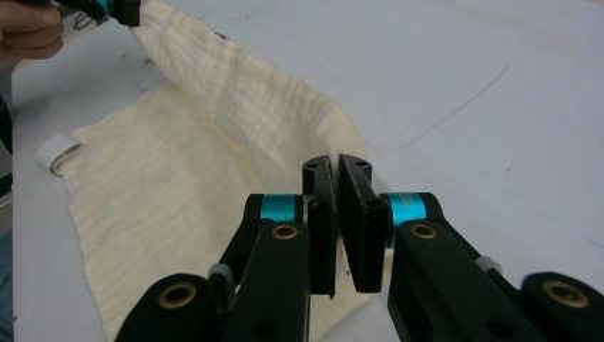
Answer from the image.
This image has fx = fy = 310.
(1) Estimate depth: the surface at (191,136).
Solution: Approximately 27.2 cm
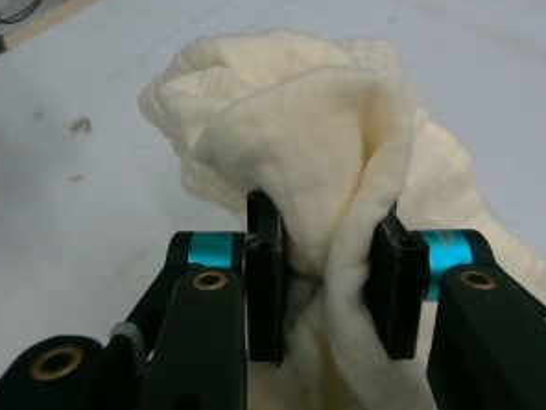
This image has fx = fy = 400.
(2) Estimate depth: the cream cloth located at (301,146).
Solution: Approximately 9.3 cm
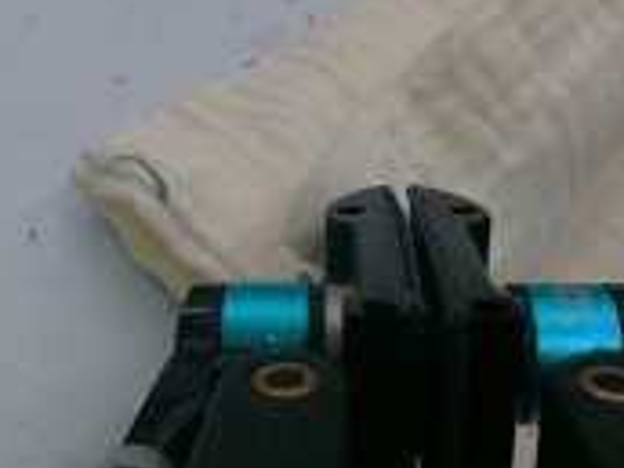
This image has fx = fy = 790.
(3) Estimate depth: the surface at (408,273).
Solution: Approximately 9.0 cm
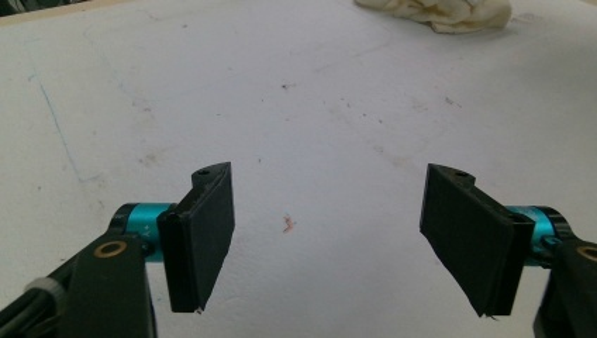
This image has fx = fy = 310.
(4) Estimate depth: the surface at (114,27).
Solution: Approximately 32.8 cm
